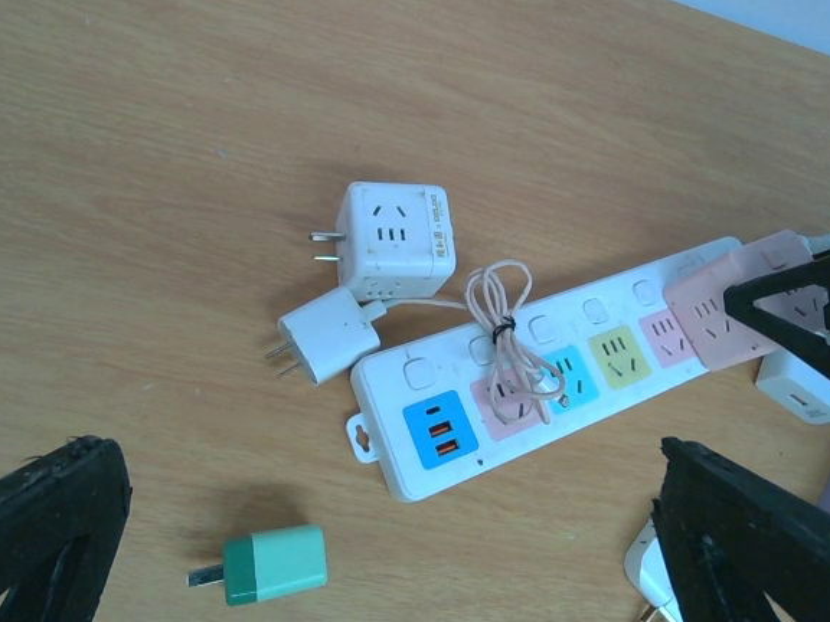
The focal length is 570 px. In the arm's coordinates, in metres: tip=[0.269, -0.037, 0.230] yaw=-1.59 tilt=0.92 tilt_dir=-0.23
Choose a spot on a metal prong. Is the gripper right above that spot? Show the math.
Metal prong: pixel (211, 575)
Where the gripper would land: (276, 511)
Offset right in the image: about -0.029 m
Offset up in the image: about -0.029 m
Image right, in the arm's axes = (cos(yaw), sin(yaw)) = (cos(-1.59), sin(-1.59)) = (-0.019, -1.000)
Image up, in the arm's axes = (-sin(yaw), cos(yaw)) = (1.000, -0.019)
Move = offset right * image right + offset up * image up = -0.029 * (-0.019, -1.000) + (-0.029) * (1.000, -0.019) = (-0.028, 0.030) m
New position = tip + move = (0.269, -0.037) + (-0.028, 0.030) = (0.241, -0.007) m
Distance to move = sqrt((-0.028)^2 + 0.030^2) = 0.041 m
Lined up (within 0.02 m)? 0.041 >= 0.02, so no
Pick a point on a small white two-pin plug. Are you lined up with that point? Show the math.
Small white two-pin plug: pixel (329, 333)
Where the gripper would land: (276, 511)
Offset right in the image: about 0.017 m
Offset up in the image: about 0.089 m
Image right, in the arm's axes = (cos(yaw), sin(yaw)) = (cos(-1.59), sin(-1.59)) = (-0.019, -1.000)
Image up, in the arm's axes = (-sin(yaw), cos(yaw)) = (1.000, -0.019)
Move = offset right * image right + offset up * image up = 0.017 * (-0.019, -1.000) + 0.089 * (1.000, -0.019) = (0.089, -0.019) m
New position = tip + move = (0.269, -0.037) + (0.089, -0.019) = (0.358, -0.056) m
Distance to move = sqrt(0.089^2 + (-0.019)^2) = 0.091 m
Lined up (within 0.02 m)? 0.091 >= 0.02, so no
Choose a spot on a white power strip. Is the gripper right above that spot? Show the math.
White power strip: pixel (425, 421)
Where the gripper would land: (276, 511)
Offset right in the image: about 0.071 m
Offset up in the image: about 0.045 m
Image right, in the arm's axes = (cos(yaw), sin(yaw)) = (cos(-1.59), sin(-1.59)) = (-0.019, -1.000)
Image up, in the arm's axes = (-sin(yaw), cos(yaw)) = (1.000, -0.019)
Move = offset right * image right + offset up * image up = 0.071 * (-0.019, -1.000) + 0.045 * (1.000, -0.019) = (0.044, -0.072) m
New position = tip + move = (0.269, -0.037) + (0.044, -0.072) = (0.313, -0.109) m
Distance to move = sqrt(0.044^2 + (-0.072)^2) = 0.084 m
Lined up (within 0.02 m)? 0.084 >= 0.02, so no
